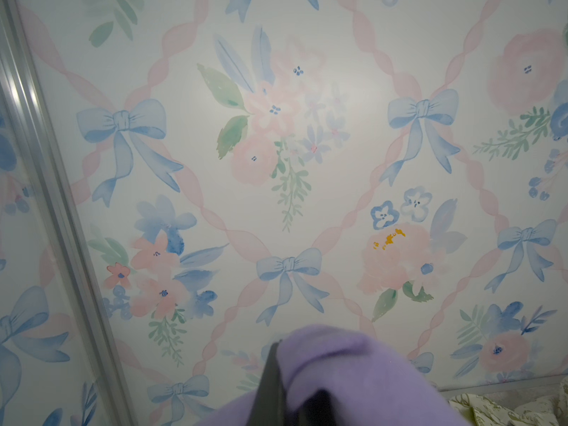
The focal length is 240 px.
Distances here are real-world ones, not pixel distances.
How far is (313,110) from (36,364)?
1.985 ft

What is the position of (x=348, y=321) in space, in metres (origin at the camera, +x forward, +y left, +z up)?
(0.557, -0.153, -0.241)

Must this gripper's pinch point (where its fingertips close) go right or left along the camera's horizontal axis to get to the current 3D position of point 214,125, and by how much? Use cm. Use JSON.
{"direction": "left", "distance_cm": 12.7}

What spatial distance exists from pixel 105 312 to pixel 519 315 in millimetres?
979

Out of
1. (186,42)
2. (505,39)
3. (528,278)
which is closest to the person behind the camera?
(186,42)

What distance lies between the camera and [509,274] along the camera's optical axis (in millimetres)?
563

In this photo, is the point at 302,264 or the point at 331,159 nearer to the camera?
the point at 331,159

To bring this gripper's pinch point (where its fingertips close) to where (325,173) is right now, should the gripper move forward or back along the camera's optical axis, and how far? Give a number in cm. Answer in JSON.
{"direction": "forward", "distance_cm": 38.6}

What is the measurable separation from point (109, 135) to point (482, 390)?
3.386 feet

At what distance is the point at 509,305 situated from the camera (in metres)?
0.584

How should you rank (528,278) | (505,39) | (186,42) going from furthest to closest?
(528,278) → (505,39) → (186,42)

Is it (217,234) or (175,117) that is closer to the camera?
(175,117)

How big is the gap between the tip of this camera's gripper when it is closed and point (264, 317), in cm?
47.6

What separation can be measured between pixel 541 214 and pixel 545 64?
0.295 meters

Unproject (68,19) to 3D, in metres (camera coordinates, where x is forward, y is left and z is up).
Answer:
(0.385, 0.334, 0.281)

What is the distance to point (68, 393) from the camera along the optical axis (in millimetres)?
431

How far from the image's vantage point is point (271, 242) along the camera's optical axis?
0.500m

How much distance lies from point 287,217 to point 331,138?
6.73 inches

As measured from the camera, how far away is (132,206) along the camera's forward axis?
457mm

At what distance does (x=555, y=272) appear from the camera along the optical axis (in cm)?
56.9

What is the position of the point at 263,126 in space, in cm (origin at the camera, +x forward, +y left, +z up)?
(44.9, 3.9, 15.0)

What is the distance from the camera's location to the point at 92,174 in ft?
1.436

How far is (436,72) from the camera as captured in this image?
1.478ft

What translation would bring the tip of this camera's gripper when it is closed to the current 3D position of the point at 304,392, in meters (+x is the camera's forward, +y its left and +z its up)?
(-0.027, -0.004, 0.005)

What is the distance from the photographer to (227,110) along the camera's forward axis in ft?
1.434

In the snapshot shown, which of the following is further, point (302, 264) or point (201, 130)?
point (302, 264)

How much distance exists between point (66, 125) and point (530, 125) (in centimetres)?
87.8
